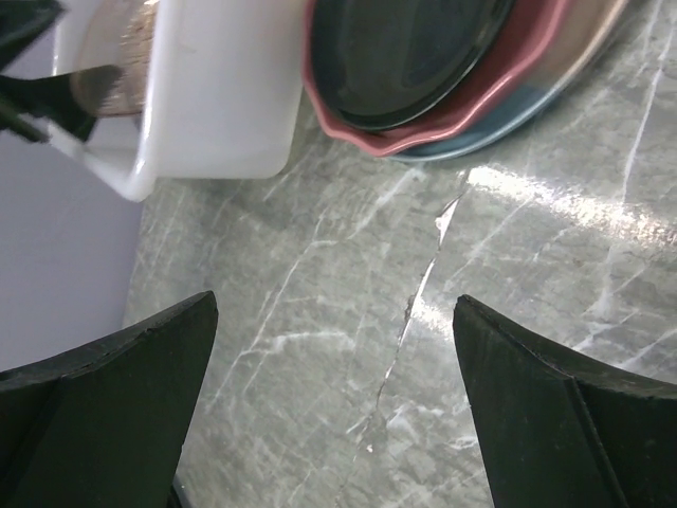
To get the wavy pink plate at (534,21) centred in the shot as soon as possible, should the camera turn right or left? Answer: right
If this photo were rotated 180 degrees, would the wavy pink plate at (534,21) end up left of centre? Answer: yes
